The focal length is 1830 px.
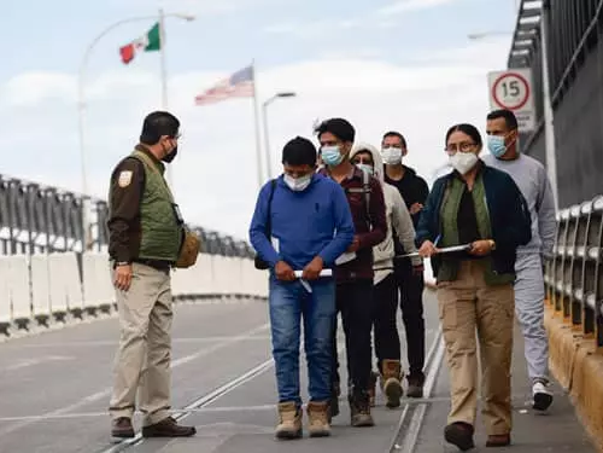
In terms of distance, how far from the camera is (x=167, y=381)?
12052mm

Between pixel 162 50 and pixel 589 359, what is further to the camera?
pixel 162 50

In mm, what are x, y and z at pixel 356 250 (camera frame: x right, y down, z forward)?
(361, 159, 12029)

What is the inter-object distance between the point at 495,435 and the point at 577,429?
1.02 m

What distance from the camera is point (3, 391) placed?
54.1ft

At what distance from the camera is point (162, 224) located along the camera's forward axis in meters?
11.9

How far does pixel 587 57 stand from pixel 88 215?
2108 centimetres

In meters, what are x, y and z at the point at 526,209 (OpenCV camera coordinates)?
(1.33, -0.10, 10.79)

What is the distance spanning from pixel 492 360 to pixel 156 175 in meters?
2.68

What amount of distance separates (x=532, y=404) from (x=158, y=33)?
1819 inches

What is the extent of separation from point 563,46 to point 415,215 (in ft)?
57.9

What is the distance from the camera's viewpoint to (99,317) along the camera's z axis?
34.2 metres

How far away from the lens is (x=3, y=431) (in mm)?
12678

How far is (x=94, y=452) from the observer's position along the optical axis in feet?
36.3

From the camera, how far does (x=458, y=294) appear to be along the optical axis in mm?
10559

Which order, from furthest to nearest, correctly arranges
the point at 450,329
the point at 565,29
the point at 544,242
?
the point at 565,29 → the point at 544,242 → the point at 450,329

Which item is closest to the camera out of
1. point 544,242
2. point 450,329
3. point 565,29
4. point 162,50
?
point 450,329

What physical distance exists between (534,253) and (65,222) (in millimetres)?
32485

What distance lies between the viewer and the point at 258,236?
37.6 feet

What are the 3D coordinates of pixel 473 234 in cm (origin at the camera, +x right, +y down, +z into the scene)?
(99, 5, 1054)

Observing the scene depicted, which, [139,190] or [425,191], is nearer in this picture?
[139,190]

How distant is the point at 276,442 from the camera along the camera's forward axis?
11.3m
